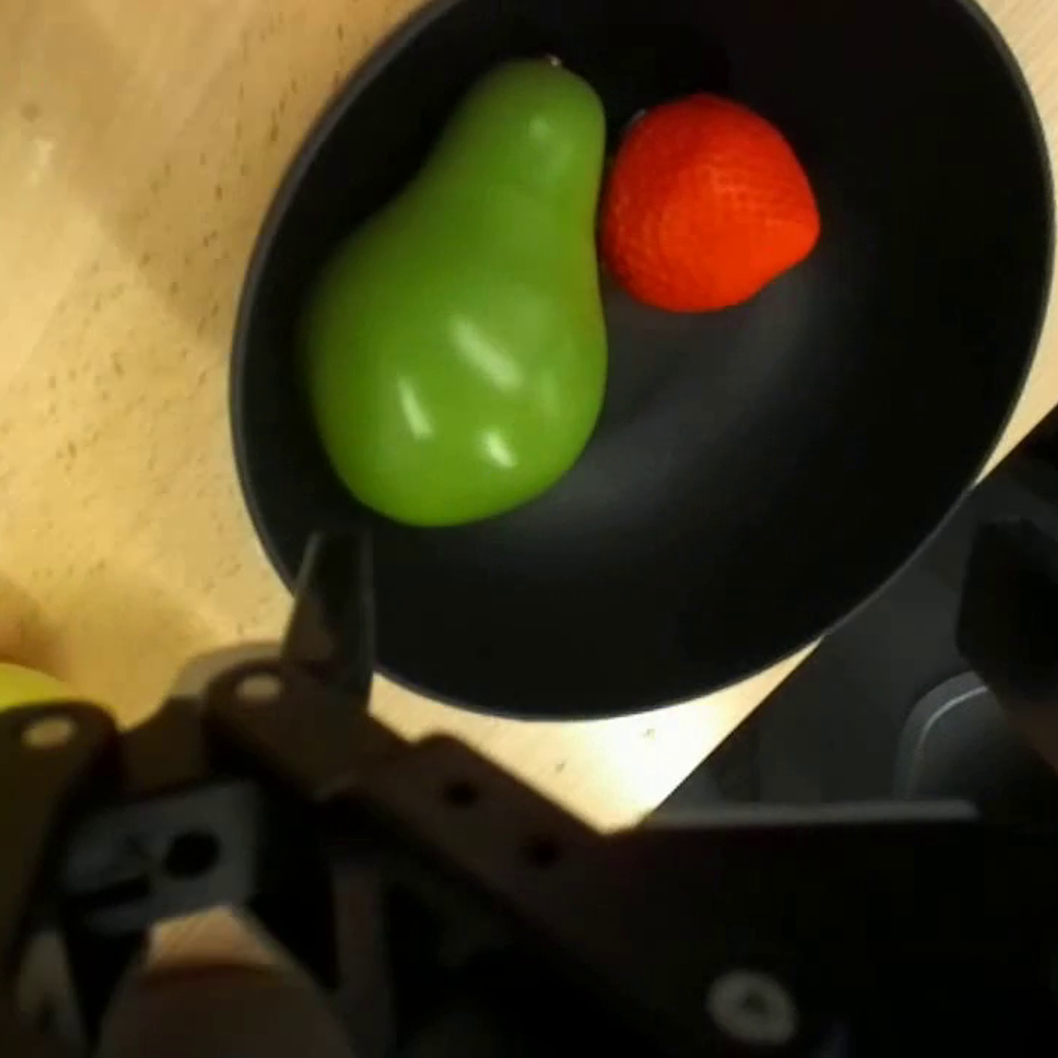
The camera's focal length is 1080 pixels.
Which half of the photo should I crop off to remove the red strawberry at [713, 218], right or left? right
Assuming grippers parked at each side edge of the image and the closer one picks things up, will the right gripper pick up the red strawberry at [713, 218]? yes
